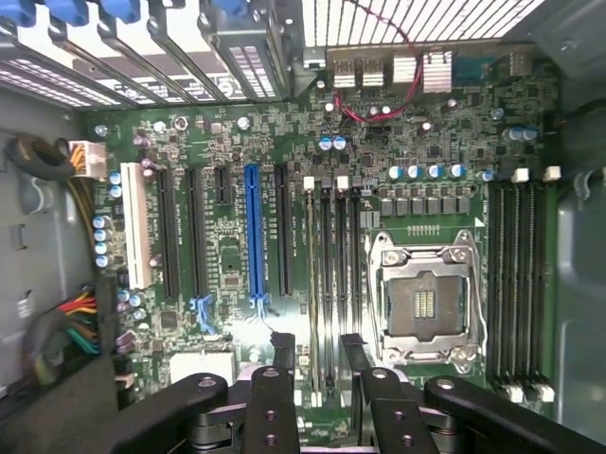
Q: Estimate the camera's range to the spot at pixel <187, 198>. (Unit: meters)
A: The camera is 0.260 m from the spot at pixel <187, 198>.
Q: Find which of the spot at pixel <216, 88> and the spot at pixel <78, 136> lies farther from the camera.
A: The spot at pixel <78, 136> is more distant.
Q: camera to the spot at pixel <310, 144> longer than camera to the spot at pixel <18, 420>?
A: Yes
